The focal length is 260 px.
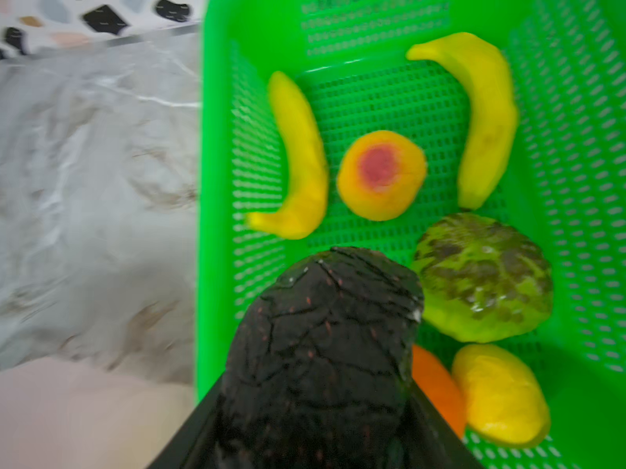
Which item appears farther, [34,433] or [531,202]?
[34,433]

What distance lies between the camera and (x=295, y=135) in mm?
227

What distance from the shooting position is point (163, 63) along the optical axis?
321mm

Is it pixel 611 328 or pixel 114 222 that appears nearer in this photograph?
pixel 611 328

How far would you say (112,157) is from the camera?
0.999 ft

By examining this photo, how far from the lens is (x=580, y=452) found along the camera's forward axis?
148 millimetres

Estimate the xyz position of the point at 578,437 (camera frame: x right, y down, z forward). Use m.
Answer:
(0.157, 0.112, 0.155)

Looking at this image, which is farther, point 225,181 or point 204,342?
point 225,181

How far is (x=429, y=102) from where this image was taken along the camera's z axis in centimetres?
24.1

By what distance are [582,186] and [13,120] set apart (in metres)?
0.610

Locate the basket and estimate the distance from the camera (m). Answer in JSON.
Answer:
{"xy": [614, 203], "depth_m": 0.153}

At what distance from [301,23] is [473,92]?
158 mm

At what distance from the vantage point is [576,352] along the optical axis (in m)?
0.179

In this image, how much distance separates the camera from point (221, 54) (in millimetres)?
185

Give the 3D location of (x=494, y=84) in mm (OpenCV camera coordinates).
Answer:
(142, -110, 203)

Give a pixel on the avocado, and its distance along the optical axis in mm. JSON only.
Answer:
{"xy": [326, 321], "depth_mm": 67}

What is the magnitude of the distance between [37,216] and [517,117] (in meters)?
0.492

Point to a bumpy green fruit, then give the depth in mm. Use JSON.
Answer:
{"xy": [482, 280], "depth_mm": 140}

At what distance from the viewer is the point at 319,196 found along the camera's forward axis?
0.694 feet

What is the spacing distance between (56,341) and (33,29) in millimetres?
400
